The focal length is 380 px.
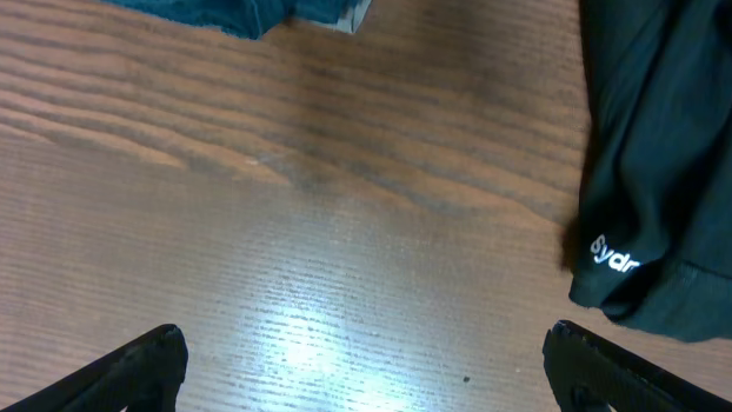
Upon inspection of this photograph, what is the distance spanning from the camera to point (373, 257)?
0.721 ft

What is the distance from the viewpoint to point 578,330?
0.281 ft

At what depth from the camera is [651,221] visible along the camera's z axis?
0.621 feet

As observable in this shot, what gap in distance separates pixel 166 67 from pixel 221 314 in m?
0.144

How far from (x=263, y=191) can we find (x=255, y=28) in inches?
3.39

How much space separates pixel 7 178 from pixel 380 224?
215 mm

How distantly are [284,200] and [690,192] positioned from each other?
212mm

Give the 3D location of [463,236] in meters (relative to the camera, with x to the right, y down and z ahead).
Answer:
(0.056, 0.017, 0.220)

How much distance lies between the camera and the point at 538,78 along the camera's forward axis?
0.216 metres

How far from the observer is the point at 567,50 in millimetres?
215

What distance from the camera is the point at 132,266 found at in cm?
21.9

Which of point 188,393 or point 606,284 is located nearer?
point 606,284

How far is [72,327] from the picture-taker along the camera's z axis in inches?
8.68

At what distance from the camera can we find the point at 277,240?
0.219m

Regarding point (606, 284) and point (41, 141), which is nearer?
point (606, 284)

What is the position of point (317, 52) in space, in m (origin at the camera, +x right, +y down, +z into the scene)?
(-0.027, -0.086, 0.214)

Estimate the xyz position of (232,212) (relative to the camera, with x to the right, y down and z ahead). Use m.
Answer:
(-0.076, 0.004, 0.218)

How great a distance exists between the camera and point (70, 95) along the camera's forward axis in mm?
214

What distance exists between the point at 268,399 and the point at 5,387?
154 mm

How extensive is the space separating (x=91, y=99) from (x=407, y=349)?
23.0cm
